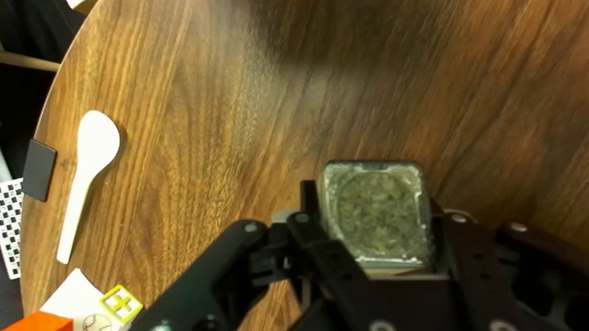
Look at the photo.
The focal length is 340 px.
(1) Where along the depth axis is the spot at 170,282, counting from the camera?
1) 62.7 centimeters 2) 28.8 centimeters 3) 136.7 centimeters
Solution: 2)
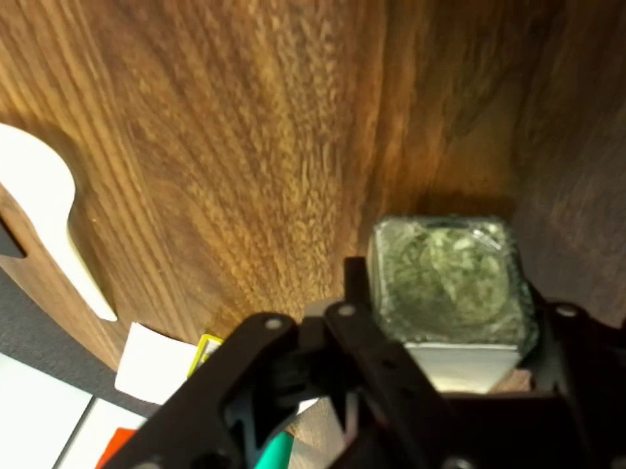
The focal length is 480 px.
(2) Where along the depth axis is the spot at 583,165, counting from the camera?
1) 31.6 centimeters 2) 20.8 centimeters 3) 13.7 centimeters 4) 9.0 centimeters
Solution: 3)
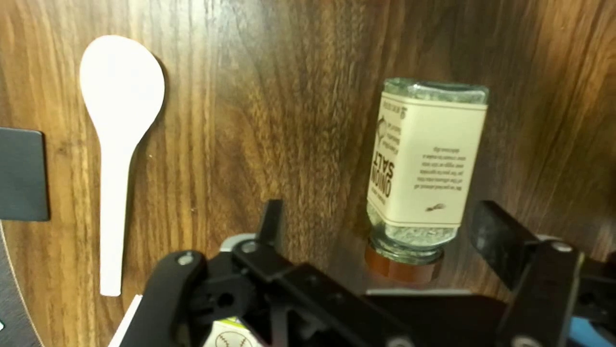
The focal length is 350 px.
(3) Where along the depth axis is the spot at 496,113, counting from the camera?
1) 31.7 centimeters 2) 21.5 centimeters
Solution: 2)
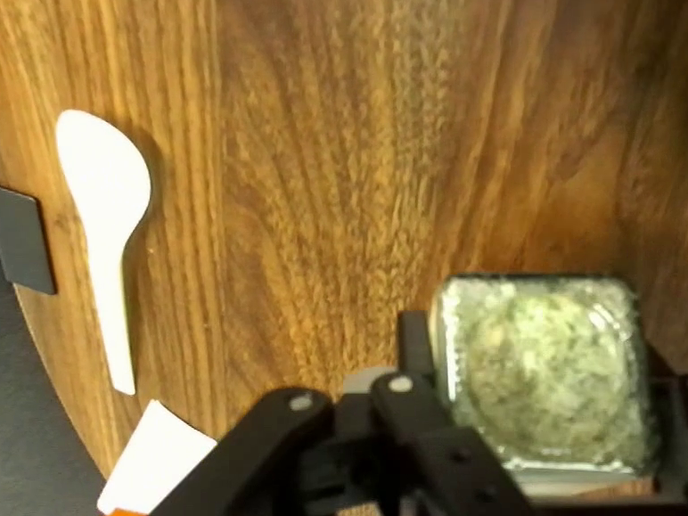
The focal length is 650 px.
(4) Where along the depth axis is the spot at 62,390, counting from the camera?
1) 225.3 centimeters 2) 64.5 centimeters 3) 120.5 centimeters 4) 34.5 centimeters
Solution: 4)
